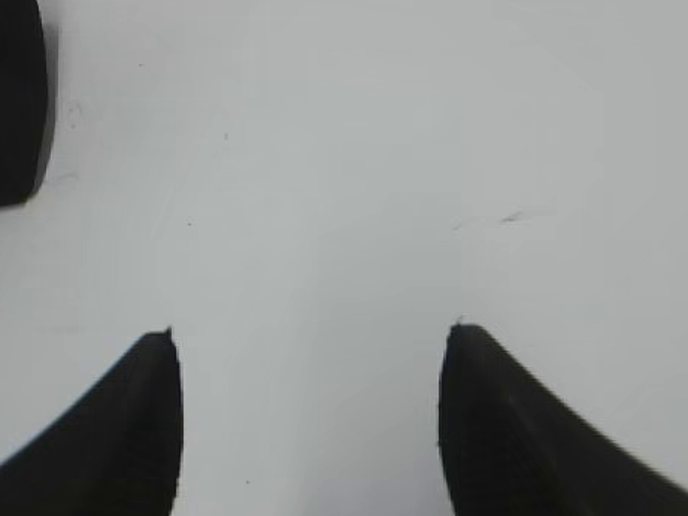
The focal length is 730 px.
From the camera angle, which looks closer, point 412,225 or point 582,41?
point 412,225

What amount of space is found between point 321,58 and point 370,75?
36mm

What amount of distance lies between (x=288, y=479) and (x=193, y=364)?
0.074 metres

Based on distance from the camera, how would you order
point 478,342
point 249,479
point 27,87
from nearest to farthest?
point 478,342, point 249,479, point 27,87

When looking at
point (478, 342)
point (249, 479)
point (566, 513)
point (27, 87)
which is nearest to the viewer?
point (566, 513)

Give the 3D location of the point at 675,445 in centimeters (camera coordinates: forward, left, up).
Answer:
(34.4, -15.1, -8.5)

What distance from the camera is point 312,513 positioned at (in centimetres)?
32.3

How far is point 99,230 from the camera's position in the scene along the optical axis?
0.402 metres

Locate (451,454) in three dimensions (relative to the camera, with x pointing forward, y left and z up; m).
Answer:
(0.116, -0.017, -0.030)

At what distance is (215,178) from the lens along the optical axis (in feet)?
1.392

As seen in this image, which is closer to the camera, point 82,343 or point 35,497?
point 35,497

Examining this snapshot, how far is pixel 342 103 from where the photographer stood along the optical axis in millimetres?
460

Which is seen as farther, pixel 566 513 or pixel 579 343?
pixel 579 343

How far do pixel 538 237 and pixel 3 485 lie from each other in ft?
1.184

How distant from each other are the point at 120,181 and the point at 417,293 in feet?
0.602

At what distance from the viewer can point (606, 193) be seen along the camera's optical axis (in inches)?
16.70

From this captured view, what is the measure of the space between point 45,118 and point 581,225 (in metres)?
0.315

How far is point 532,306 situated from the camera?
0.382 metres

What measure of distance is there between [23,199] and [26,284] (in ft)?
0.183

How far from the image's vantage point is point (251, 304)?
0.378 metres

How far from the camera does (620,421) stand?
1.147ft

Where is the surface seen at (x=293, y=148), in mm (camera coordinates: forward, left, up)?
(439, 31, 66)

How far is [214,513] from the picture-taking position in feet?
1.055
